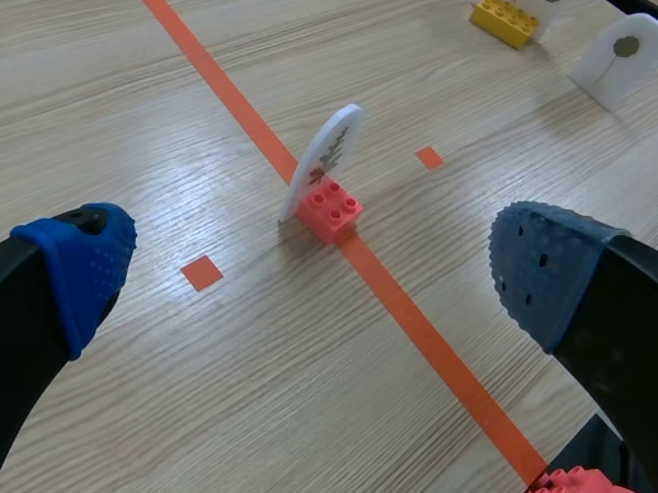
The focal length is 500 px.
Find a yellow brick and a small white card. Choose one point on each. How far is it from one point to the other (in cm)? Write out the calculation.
Yellow brick: at (503, 18), depth ≈ 52.8 cm
Small white card: at (623, 54), depth ≈ 47.4 cm
Gap in the image plane ≈ 10.5 cm
Depth gap = 52.8 - 47.4 = 5.4 cm
Straight-line distance = √(gap in the image plane² + depth gap²) = √(10.5² + 5.4²) = 11.8 cm
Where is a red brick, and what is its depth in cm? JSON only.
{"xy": [329, 209], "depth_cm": 34.3}
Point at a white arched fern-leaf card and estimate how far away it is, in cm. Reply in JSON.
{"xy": [325, 158], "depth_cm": 31.5}
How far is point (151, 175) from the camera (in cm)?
35.5
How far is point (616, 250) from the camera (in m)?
0.081
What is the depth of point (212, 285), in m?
0.317
